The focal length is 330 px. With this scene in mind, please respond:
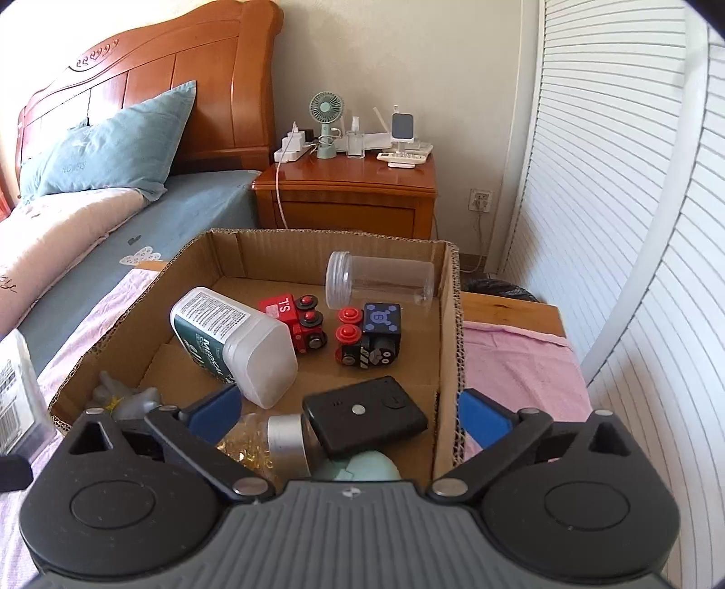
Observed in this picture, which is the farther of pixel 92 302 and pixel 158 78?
pixel 158 78

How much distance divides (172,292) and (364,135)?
33.31 inches

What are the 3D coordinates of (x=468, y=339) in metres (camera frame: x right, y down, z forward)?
(0.109, 0.027, 0.298)

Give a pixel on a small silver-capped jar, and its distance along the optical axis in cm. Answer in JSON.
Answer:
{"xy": [271, 442], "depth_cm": 17.0}

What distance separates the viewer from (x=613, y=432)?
0.07 meters

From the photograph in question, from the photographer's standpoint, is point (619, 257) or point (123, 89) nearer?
point (619, 257)

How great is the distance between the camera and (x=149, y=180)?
0.79 m

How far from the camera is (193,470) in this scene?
0.06 metres

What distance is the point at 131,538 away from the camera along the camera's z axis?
0.04 metres

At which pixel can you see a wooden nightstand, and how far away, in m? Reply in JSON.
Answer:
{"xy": [344, 194], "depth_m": 0.806}

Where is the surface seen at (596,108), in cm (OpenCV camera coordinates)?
(51.9, -42.6, 47.0)

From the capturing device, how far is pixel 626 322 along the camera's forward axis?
1.269 ft

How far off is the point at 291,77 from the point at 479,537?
1243 millimetres

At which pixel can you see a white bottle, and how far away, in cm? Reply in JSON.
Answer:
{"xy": [236, 344], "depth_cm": 19.2}

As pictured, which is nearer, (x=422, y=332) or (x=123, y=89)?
(x=422, y=332)

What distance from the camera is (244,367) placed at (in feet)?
0.62

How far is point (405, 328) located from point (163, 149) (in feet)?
3.09

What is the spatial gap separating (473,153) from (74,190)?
137.9 centimetres

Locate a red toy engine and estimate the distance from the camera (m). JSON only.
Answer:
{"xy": [297, 321], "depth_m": 0.262}

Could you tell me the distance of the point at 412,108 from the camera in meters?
0.97

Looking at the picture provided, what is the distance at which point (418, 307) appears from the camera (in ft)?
1.02

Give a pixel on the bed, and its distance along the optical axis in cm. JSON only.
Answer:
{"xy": [91, 236], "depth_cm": 62.8}

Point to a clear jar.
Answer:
(380,282)
